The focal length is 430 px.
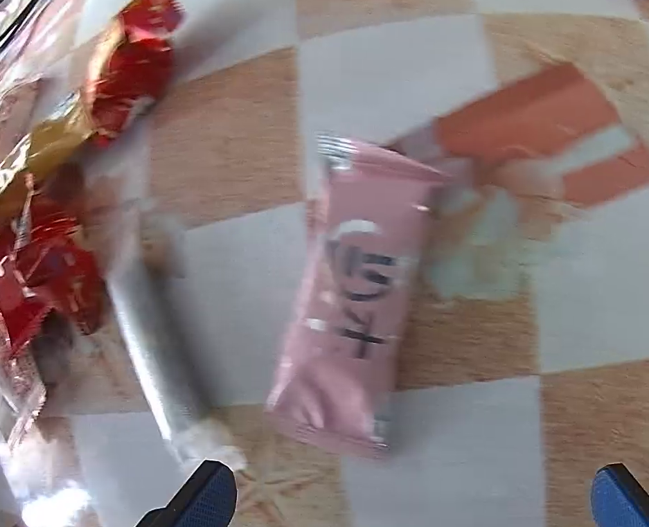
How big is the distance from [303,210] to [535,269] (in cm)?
9.2

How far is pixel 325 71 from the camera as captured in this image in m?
0.176

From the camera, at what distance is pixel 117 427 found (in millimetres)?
194

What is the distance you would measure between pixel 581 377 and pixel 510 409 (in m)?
0.030

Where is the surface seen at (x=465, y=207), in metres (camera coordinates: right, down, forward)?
(0.051, -0.022, 0.152)

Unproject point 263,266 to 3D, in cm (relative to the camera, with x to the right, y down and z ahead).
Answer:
(-2.5, 0.1, 17.3)

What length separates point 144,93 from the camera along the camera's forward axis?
0.195 m

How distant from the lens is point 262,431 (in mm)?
167

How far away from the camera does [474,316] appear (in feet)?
0.481

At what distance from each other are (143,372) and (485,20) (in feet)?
0.696

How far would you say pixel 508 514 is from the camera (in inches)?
5.25

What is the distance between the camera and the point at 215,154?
18.7 cm

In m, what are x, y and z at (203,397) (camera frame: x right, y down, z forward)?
(-0.055, 0.056, 0.177)

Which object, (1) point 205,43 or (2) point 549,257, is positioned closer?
(2) point 549,257

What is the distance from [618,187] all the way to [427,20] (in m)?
0.108

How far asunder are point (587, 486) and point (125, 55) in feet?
0.932

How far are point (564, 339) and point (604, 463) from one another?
5.4 centimetres

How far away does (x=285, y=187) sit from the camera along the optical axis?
17.4 cm

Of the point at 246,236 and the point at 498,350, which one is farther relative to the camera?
the point at 246,236

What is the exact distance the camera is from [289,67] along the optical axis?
0.182 metres

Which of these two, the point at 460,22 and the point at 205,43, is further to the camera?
the point at 205,43
